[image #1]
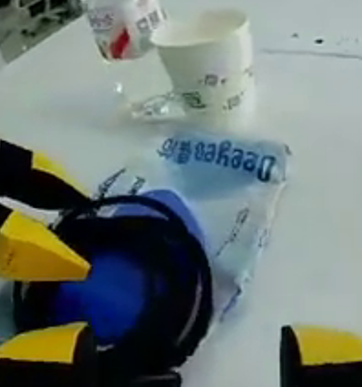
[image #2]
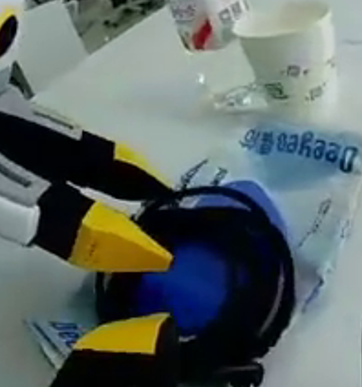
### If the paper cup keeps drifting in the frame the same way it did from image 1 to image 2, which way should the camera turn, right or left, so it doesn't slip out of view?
right

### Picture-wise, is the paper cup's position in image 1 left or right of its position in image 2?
left

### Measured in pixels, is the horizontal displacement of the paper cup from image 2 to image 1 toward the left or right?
left

